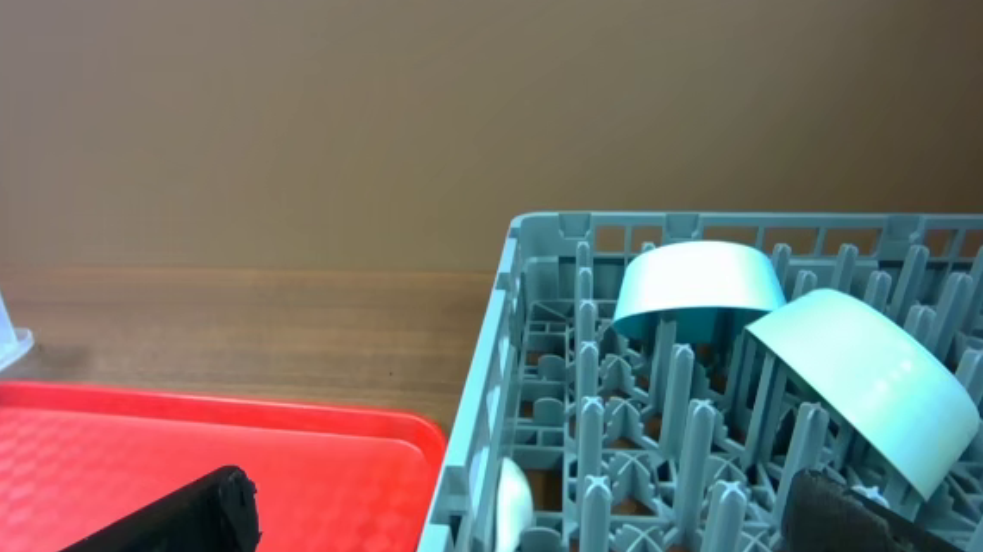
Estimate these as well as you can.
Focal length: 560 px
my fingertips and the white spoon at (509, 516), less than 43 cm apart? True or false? true
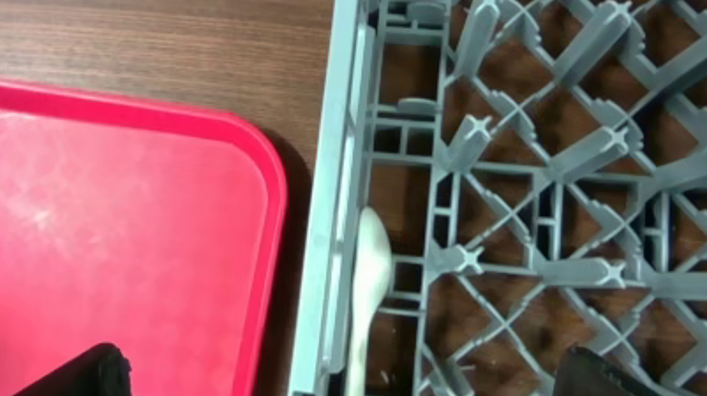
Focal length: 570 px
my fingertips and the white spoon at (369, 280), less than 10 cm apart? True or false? false
